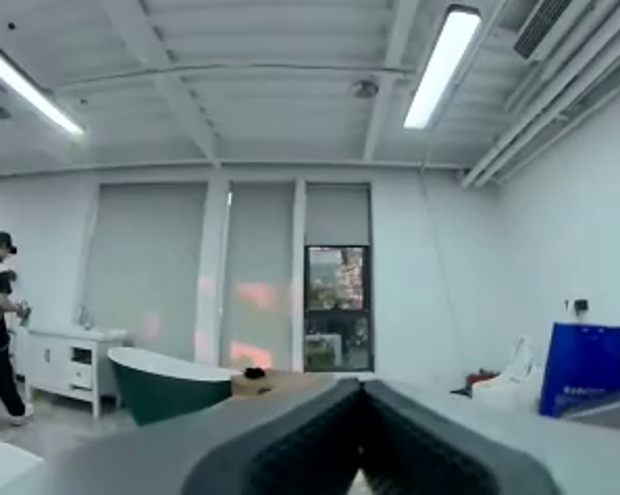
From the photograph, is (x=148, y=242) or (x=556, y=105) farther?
(x=148, y=242)

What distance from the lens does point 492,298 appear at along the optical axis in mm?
3053

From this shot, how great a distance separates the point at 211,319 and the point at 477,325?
2.801 m

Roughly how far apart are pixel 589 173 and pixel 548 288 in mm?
1126

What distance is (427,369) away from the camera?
299.9cm

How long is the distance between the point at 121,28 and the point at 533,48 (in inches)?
101.56

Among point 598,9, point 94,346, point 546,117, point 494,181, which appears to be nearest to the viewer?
point 598,9

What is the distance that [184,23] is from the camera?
5.876 ft

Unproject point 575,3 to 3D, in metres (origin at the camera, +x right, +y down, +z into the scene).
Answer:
(1.382, -1.322, 1.024)

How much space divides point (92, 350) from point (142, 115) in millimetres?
2307

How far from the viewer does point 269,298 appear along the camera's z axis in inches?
133.07

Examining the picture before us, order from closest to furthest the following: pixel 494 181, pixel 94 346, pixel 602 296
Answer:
pixel 602 296 → pixel 94 346 → pixel 494 181

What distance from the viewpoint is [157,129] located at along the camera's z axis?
3106 mm

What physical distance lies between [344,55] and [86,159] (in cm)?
330.7

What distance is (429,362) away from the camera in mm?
3008

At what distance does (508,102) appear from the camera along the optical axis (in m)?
2.228

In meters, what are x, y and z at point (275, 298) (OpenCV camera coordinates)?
(-0.371, 0.545, 3.375)

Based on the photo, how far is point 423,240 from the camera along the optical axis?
330.0 cm

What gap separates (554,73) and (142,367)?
4.006m

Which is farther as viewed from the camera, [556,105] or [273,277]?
[273,277]

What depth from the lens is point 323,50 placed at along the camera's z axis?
201.6 cm

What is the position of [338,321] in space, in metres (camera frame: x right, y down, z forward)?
(0.291, 0.800, 3.344)
